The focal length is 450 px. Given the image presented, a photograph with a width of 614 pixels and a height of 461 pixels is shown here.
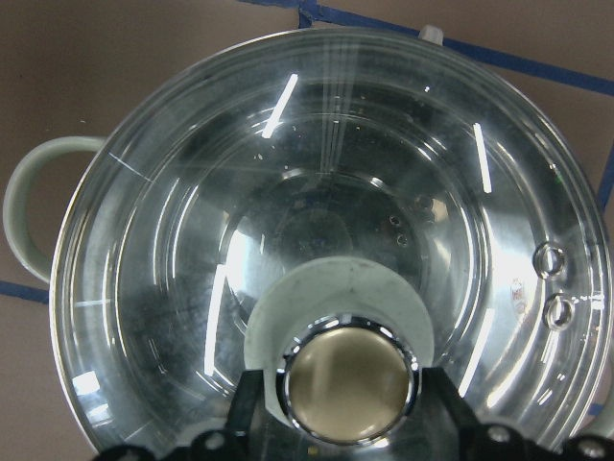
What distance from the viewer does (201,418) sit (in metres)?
0.227

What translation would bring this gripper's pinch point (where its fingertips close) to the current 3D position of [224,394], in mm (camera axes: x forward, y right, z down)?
(78, -57, 30)

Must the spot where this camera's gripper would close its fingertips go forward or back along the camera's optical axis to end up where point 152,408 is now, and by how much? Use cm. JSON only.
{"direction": "forward", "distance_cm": 5.1}

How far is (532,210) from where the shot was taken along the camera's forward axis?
7.83 inches

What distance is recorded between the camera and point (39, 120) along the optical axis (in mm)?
310

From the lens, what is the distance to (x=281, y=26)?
0.998ft

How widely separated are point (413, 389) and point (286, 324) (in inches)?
1.90

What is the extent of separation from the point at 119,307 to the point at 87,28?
0.687 ft

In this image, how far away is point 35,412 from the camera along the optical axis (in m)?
0.339

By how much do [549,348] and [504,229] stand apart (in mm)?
58

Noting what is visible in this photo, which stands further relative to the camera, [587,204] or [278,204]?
[278,204]

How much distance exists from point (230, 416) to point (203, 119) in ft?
0.397

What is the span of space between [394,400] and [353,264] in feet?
0.151

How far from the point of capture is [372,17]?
304 mm

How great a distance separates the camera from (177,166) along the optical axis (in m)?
0.200

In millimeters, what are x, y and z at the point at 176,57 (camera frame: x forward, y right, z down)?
(306, -91, -119)

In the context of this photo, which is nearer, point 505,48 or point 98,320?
point 98,320

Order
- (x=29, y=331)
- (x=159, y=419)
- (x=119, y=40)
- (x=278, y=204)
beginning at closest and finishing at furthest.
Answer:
(x=159, y=419) < (x=278, y=204) < (x=119, y=40) < (x=29, y=331)

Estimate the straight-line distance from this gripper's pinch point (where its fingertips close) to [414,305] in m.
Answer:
0.040

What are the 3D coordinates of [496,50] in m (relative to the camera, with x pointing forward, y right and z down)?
(0.309, 0.130, -0.125)

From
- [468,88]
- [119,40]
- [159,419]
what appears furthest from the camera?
[119,40]

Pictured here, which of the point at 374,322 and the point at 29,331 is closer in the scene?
the point at 374,322

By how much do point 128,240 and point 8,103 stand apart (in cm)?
19.2

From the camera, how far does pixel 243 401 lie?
0.429 feet

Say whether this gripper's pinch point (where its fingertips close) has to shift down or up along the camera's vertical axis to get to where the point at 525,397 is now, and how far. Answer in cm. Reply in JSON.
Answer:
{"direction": "down", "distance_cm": 2.1}

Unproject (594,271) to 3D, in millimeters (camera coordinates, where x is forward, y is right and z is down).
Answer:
(189, 122, 17)

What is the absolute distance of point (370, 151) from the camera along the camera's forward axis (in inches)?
8.98
